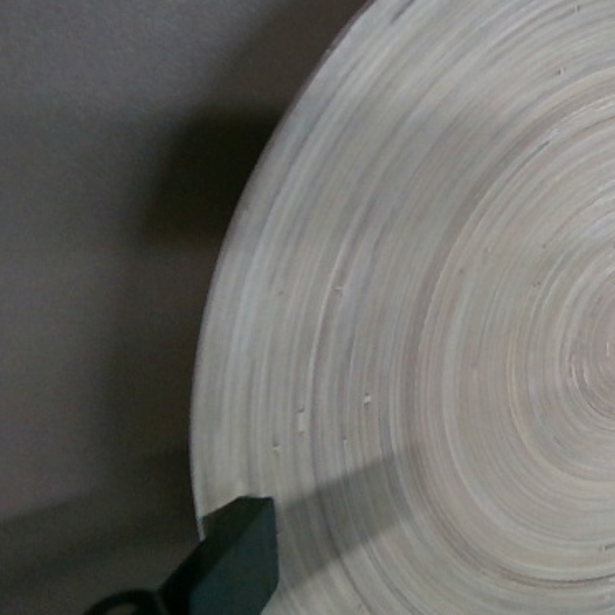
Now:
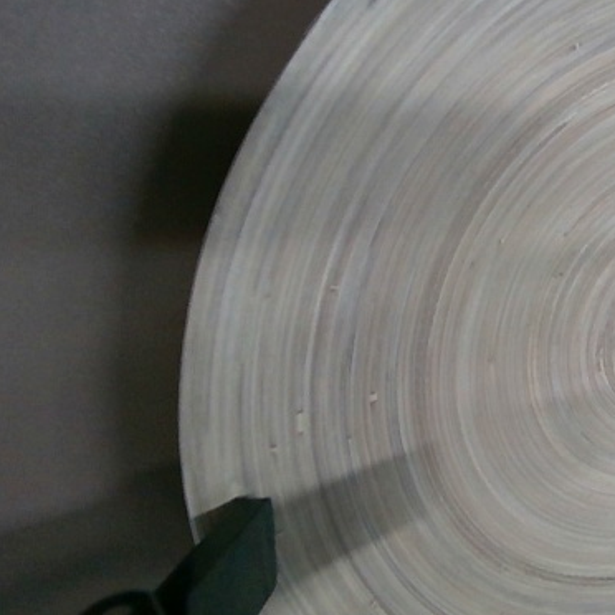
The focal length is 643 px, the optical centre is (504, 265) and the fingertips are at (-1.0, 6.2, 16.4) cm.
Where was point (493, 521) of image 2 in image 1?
[472, 524]
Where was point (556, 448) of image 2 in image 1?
[530, 452]
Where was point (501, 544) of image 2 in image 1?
[479, 548]
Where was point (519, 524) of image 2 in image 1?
[497, 525]
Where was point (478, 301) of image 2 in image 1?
[465, 307]
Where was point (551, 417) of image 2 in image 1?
[527, 421]
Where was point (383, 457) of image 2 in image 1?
[373, 459]
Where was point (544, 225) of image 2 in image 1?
[526, 236]
